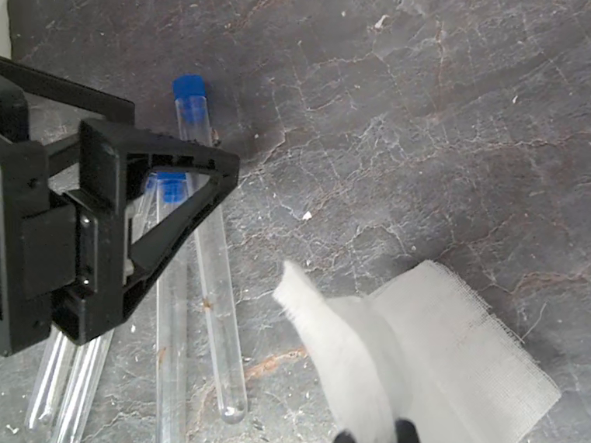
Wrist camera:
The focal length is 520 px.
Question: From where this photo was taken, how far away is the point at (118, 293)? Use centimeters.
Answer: Approximately 19.7 cm.

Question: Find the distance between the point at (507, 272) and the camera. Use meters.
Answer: Approximately 0.220 m.

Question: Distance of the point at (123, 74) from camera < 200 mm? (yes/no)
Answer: No.

